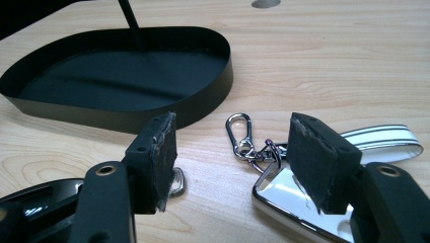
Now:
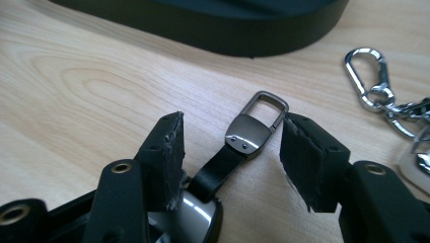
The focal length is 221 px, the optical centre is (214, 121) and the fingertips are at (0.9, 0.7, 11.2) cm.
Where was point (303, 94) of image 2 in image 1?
[195, 155]
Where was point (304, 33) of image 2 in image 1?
[200, 109]
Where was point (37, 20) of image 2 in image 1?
[13, 130]
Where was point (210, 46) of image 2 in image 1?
[133, 129]
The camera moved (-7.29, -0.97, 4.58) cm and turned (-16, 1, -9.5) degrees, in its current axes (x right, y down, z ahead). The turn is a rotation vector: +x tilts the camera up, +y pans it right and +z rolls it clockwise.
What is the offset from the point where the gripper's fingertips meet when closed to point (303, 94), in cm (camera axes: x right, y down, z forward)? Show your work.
In image 1: (195, 155)
Lens distortion: small
Without the rotation = (195, 155) rotated by (16, -1, 9.5) degrees = (191, 89)
Parallax in x = 191 - 303 = -112 px
Pixels from centre = 191 - 214 = -23 px
Depth = (focal length · move right - pixels from centre · move ahead) / parallax = (221 · (-7.29) - (-23) · 4.58) / (-112) = (-1611.09 - (-105.34)) / (-112) = -1505.75 / (-112) = 13.4 cm
Right of the camera = (x - centre x) · depth / focal length = (303 - 214) · 13.4 / 221 = 5.4 cm
Down from the camera = (y - centre y) · depth / focal length = (94 - 121) · 13.4 / 221 = -1.6 cm
Offset = (right, down, depth) - fingertips = (5.4, -1.6, 13.4) - (0.9, 0.7, 11.2) = (4.5, -2.3, 2.2) cm
Would the fingertips close on that exact spot? no
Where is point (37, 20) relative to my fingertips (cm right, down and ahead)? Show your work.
In image 1: (13, 130)
Lens distortion: small
Without the rotation = (13, 130) rotated by (16, -1, 9.5) degrees = (2, 31)
Parallax in x = 2 - 37 = -35 px
Pixels from centre = 2 - 214 = -212 px
Depth = (focal length · move right - pixels from centre · move ahead) / parallax = (221 · (-7.29) - (-212) · 4.58) / (-35) = (-1611.09 - (-970.96)) / (-35) = -640.13 / (-35) = 18.3 cm
Right of the camera = (x - centre x) · depth / focal length = (37 - 214) · 18.3 / 221 = -14.7 cm
Down from the camera = (y - centre y) · depth / focal length = (20 - 121) · 18.3 / 221 = -8.4 cm
Offset = (right, down, depth) - fingertips = (-14.7, -8.4, 18.3) - (0.9, 0.7, 11.2) = (-15.6, -9.1, 7.1) cm
Would the fingertips close on that exact spot? no
